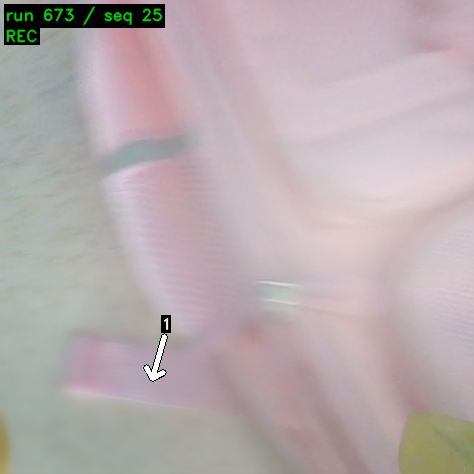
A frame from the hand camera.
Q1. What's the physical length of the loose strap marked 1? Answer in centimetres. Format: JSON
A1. {"value_cm": 7.3}

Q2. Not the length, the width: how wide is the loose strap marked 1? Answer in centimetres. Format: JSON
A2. {"value_cm": 2.7}

